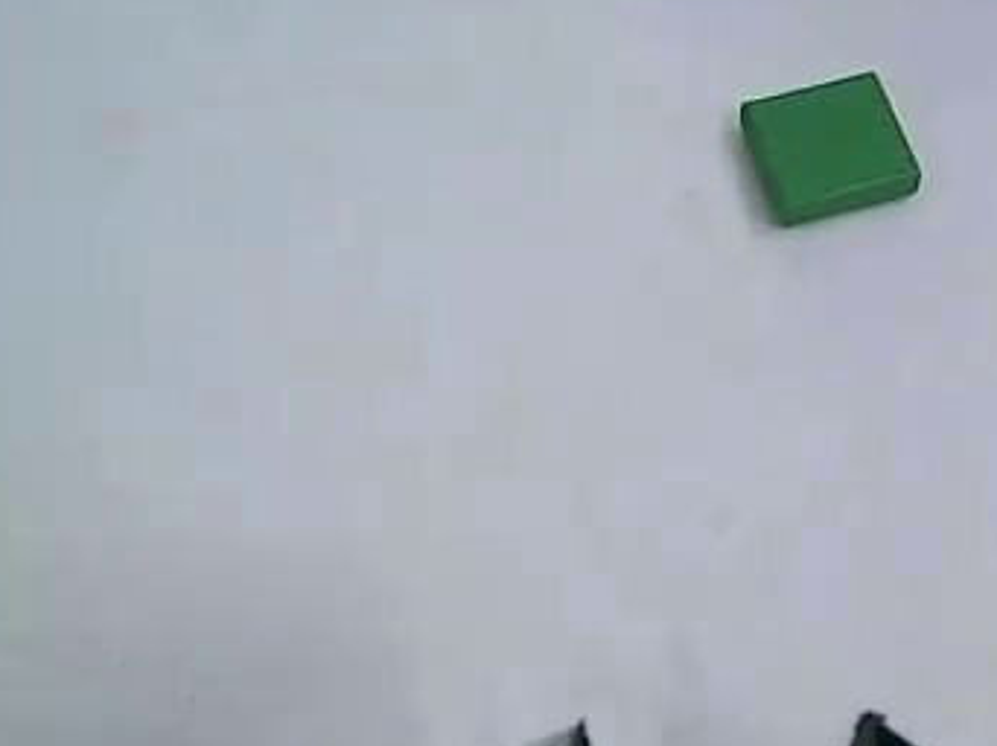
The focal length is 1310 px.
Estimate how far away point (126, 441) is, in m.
0.298
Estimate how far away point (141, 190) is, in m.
0.330
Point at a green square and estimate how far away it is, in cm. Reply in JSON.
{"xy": [826, 147], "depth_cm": 31.9}
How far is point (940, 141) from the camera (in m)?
0.323
